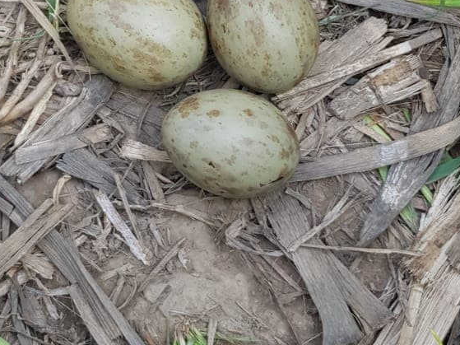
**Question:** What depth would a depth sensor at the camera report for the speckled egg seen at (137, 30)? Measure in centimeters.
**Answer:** 40.7

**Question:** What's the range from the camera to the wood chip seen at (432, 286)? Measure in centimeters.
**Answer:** 41.5

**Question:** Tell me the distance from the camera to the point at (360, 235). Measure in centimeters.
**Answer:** 43.3

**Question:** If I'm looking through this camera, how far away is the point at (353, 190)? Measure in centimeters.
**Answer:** 43.8

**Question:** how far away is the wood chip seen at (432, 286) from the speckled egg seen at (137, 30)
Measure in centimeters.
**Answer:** 16.4

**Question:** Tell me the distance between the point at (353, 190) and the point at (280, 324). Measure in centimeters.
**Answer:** 6.7

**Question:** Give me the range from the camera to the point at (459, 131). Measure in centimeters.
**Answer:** 43.2

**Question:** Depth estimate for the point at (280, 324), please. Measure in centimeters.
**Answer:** 42.9

